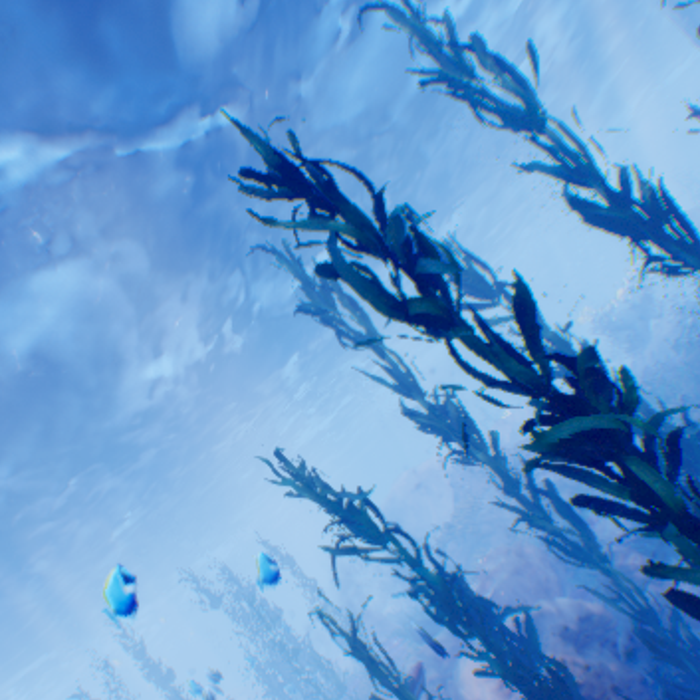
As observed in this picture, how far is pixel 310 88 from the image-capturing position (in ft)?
51.7

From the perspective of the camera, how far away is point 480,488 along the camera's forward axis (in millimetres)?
24009

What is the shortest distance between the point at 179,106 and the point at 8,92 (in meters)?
3.71

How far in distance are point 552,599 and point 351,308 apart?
242 inches

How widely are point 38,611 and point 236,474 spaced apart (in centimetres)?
1465

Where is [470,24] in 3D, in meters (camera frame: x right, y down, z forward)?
(3.18, -8.94, 20.16)

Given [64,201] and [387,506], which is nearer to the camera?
[64,201]

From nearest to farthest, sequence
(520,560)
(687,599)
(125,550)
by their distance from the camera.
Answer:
(687,599)
(520,560)
(125,550)

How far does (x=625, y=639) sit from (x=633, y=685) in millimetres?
2700

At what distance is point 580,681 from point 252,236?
1378cm

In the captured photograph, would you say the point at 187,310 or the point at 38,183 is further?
the point at 187,310

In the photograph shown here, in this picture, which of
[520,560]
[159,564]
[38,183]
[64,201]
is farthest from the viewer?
[159,564]

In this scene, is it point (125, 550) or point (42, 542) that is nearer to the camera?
point (42, 542)

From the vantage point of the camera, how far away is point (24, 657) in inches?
1259

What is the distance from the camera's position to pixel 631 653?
38.1ft

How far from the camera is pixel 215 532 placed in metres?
48.4

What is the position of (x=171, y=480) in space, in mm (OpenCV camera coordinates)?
(-8695, 6389, 29325)

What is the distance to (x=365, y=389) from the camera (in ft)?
171

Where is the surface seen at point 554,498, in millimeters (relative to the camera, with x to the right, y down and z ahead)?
(2580, 1973, 8455)

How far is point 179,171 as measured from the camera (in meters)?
13.9

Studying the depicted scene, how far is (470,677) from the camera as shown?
1061 centimetres

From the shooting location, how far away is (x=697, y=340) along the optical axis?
786 inches

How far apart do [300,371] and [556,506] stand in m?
25.1
